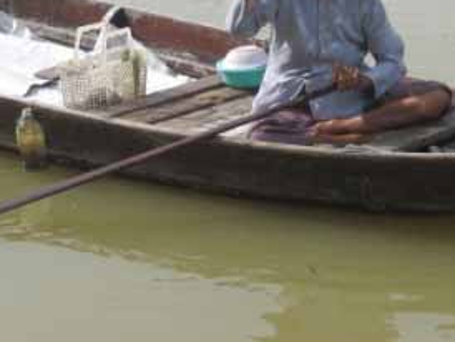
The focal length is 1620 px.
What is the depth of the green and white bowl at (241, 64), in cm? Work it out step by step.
Endpoints: (215, 66), (266, 66)
True size ≈ 19.9 cm
Apparent size = 266 − 215 = 51 px
Distance = focal length × true size ÷ apparent size = 1620 × 19.9 ÷ 51 = 632.1 cm
